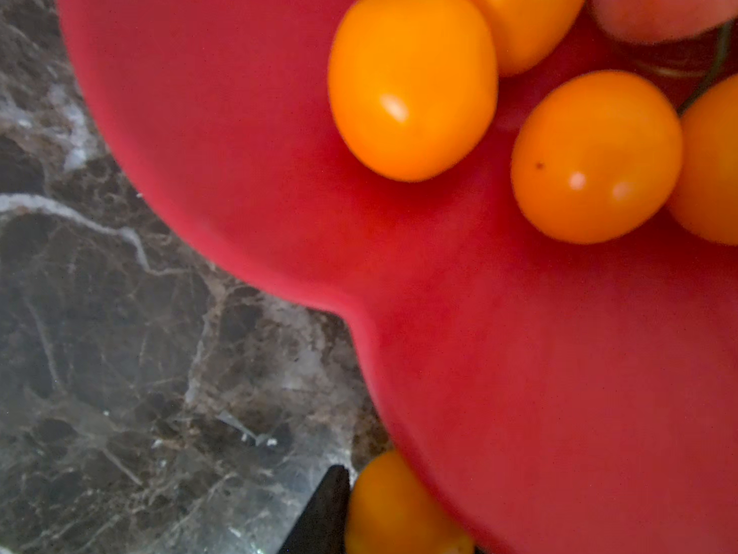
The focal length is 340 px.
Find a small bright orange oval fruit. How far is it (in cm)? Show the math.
Pixel: (597, 155)
Edge pixels: (543, 101), (650, 216)
Span in pixels = sqrt((650 - 543)^2 + (216 - 101)^2) = 157 px
True span: about 3.1 cm
Distance from the camera = focal length * true span / span in pixels = 340 * 3.1 / 157 = 6.7 cm
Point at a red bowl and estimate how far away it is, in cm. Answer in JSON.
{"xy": [634, 398], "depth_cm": 6.6}
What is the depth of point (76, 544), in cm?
11.9
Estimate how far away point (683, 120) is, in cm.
7.2
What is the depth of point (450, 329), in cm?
6.2
